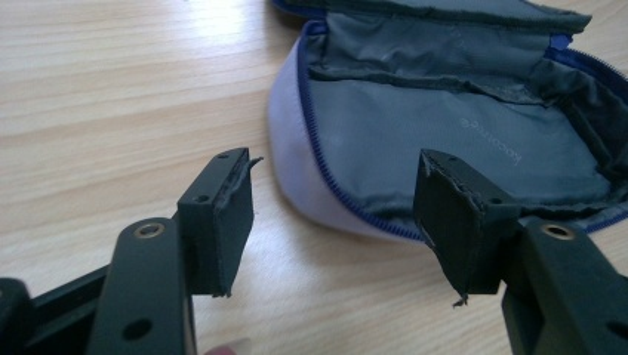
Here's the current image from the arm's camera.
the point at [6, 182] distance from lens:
137 millimetres
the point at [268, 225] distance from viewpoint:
153 millimetres
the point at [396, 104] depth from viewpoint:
195 millimetres
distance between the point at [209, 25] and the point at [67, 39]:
78 millimetres
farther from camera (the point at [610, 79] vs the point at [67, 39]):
the point at [610, 79]
